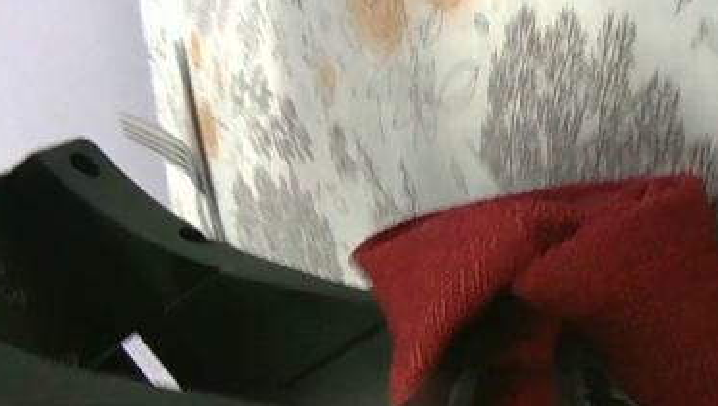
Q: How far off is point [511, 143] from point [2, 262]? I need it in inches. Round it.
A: Somewhere around 5 in.
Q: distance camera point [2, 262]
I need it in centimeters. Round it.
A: The camera is 20 cm from point [2, 262].
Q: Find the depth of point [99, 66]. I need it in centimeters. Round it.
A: Roughly 62 cm.
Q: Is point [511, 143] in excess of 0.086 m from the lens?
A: Yes
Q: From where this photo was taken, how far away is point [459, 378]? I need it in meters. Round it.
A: Close to 0.12 m.
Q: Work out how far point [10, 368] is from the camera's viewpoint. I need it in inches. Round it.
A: Close to 6 in.
